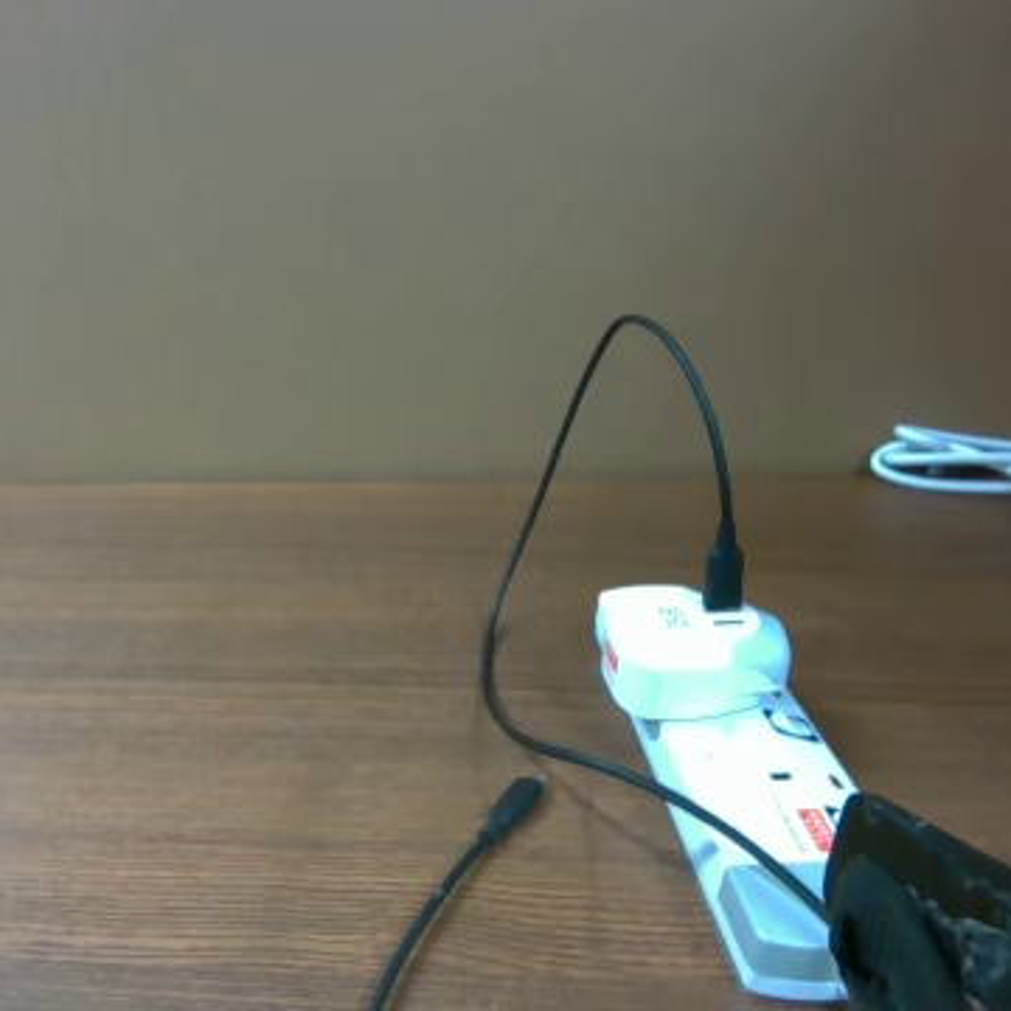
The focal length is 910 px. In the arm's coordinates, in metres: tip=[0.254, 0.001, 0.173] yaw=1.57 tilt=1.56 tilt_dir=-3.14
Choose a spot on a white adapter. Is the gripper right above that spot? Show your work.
White adapter: at (695, 661)
Where the gripper would land: below the picture
Gap right in the picture ≈ 0.109 m
Gap up in the picture ≈ 0.213 m
Picture right, in the arm's axes = (cos(yaw), sin(yaw)) = (cos(1.57), sin(1.57)) = (0.001, 1.000)
Picture up, in the arm's axes = (-sin(yaw), cos(yaw)) = (-1.000, 0.001)
Move = gap right × picture right + gap up × picture up = 0.109 × (0.001, 1.000) + 0.213 × (-1.000, 0.001) = (-0.213, 0.109) m
Target = tip + move = (0.254, 0.001) + (-0.213, 0.109) = (0.041, 0.110) m
Distance to move = √((-0.213)² + 0.109²) = 0.239 m
Lined up (within 0.02 m)? 0.239 ≥ 0.02, so no
